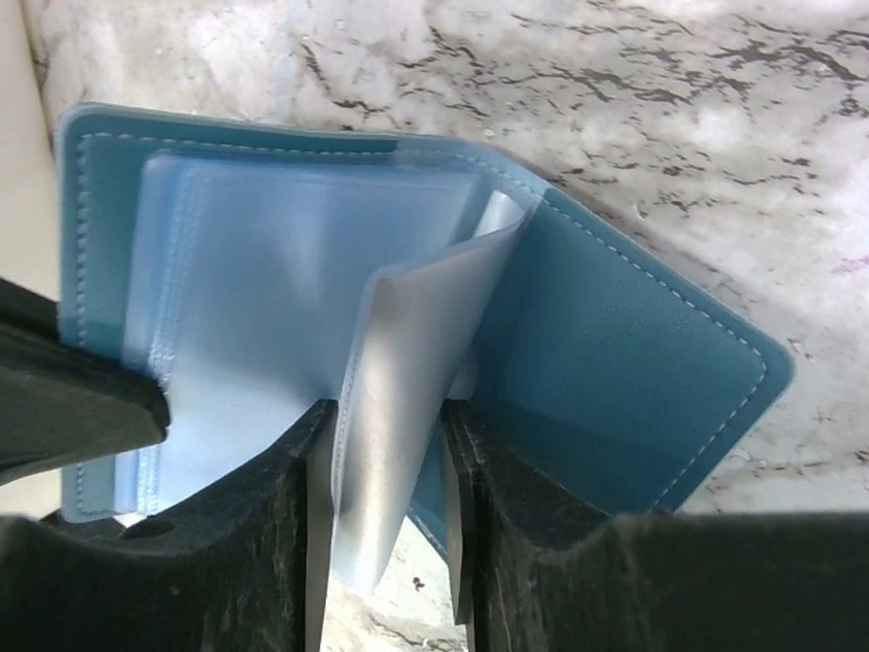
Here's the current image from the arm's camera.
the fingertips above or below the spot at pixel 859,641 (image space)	Above.
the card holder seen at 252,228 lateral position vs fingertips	2.6 cm to the left.
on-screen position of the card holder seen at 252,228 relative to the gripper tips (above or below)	Above.
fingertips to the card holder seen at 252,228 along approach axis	1.2 cm.
